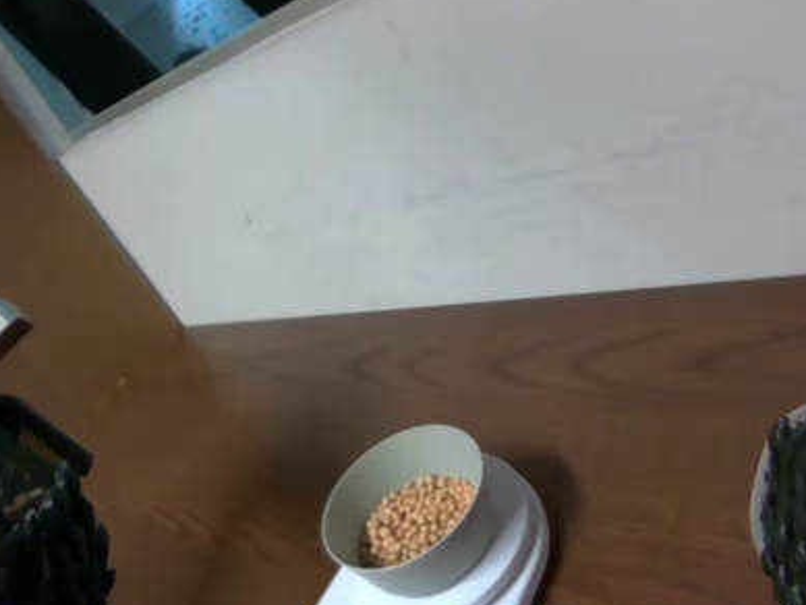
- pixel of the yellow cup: not in this picture
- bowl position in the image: x=411, y=506
